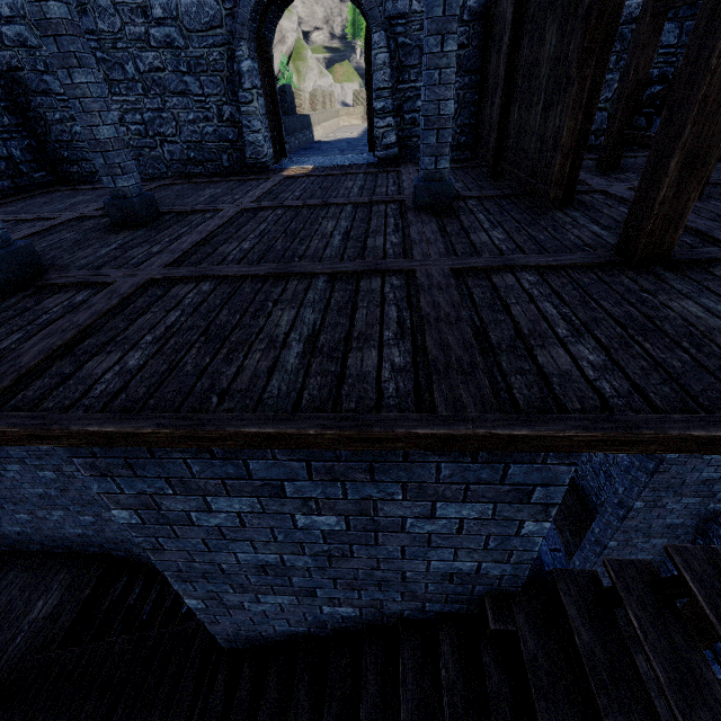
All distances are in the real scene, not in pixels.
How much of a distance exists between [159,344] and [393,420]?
1.90 meters

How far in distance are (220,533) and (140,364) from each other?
1.35 m

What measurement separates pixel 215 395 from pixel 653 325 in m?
2.92

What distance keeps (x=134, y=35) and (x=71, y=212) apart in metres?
4.97

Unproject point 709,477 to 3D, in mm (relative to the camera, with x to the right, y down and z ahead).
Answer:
(6287, 2102, 6500)

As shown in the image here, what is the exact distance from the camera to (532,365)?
7.16ft

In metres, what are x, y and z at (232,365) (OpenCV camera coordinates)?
(-0.84, 0.03, 2.38)

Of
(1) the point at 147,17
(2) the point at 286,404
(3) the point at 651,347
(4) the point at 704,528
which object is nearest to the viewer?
(2) the point at 286,404

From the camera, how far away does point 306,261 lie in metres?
3.86

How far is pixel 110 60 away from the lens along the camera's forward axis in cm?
850

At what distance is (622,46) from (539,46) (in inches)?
194

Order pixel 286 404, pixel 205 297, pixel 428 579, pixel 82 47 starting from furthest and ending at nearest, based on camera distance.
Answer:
pixel 82 47
pixel 205 297
pixel 428 579
pixel 286 404

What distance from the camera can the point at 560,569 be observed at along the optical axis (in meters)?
2.85

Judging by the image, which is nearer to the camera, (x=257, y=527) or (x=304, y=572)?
(x=257, y=527)

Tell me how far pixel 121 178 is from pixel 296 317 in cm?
449

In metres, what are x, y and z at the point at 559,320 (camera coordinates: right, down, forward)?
(1.43, -0.29, 2.58)

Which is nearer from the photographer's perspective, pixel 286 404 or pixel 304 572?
pixel 286 404

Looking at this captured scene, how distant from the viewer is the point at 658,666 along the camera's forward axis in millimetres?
2203

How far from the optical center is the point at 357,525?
2.46 m

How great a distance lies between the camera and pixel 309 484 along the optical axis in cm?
223

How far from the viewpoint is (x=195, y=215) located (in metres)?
5.92

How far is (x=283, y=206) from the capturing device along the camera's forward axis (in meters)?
5.99
